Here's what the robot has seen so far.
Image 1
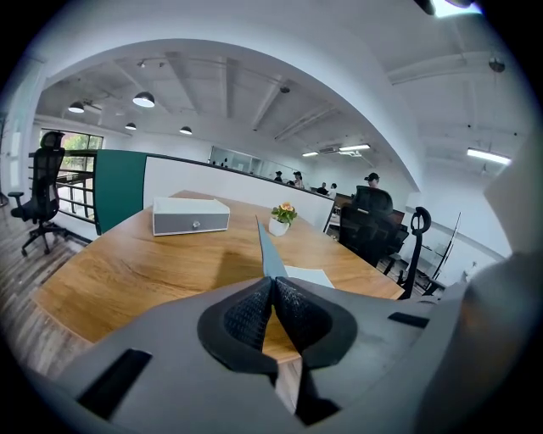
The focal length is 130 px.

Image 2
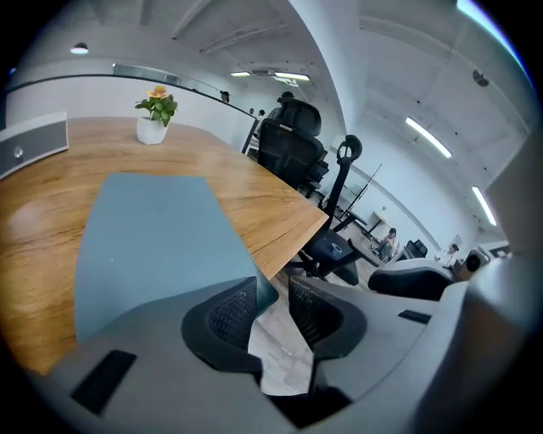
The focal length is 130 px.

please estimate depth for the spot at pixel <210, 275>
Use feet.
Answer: Approximately 0.3 ft
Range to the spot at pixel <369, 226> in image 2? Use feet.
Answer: Approximately 11.5 ft
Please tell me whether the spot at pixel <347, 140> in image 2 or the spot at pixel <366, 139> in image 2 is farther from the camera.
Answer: The spot at pixel <366, 139> in image 2
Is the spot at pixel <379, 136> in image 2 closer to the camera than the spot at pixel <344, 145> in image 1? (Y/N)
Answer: Y
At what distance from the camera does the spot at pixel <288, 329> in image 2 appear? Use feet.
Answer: Approximately 2.4 ft
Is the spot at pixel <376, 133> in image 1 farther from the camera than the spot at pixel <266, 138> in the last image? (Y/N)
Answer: Y
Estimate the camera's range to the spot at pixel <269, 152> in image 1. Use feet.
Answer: Approximately 18.9 ft
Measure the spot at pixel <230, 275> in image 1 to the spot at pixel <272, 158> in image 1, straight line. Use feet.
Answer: Approximately 20.8 ft
